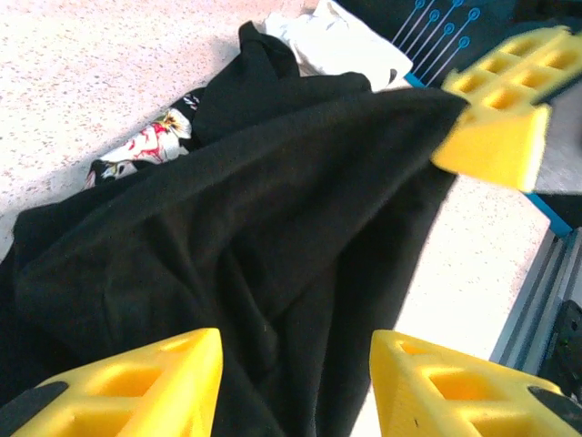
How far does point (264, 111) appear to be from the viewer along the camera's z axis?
346 mm

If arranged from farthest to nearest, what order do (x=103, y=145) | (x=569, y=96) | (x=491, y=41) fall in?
(x=491, y=41) → (x=103, y=145) → (x=569, y=96)

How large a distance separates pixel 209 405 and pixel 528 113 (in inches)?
5.20

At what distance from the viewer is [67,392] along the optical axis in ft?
0.200

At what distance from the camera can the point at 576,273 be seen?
510 millimetres

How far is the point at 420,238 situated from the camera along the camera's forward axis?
0.521 ft

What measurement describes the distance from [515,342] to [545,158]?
327 mm

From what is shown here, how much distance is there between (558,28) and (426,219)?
89 millimetres

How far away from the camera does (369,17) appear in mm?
704

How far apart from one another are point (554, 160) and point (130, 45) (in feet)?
1.333

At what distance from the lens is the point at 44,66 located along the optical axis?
12.52 inches

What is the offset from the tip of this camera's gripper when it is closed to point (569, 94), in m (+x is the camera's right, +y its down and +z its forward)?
(0.090, -0.075, 0.022)

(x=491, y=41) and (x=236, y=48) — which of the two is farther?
(x=491, y=41)

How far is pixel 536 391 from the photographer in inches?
2.42

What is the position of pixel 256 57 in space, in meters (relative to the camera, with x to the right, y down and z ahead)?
(-0.039, -0.181, 0.400)

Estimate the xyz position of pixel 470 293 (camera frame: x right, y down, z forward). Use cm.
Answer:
(19.8, 8.3, 38.8)

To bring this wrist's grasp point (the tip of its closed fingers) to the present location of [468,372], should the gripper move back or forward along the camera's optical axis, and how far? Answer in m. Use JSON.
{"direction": "back", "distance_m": 0.024}

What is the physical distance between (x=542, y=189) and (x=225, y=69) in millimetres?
353

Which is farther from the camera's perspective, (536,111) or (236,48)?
(236,48)

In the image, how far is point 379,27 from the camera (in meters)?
0.697

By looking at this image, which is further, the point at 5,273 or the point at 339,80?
the point at 339,80

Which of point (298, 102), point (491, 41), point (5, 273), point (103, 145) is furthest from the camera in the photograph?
point (491, 41)

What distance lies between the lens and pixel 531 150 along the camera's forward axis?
4.90 inches

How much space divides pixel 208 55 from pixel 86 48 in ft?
0.441

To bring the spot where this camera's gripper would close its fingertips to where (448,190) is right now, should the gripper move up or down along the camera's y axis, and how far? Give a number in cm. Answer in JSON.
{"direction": "up", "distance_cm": 4.6}

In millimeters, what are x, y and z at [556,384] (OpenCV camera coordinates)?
(267, 167, 351)

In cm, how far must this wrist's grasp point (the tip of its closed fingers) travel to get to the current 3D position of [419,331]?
27.3
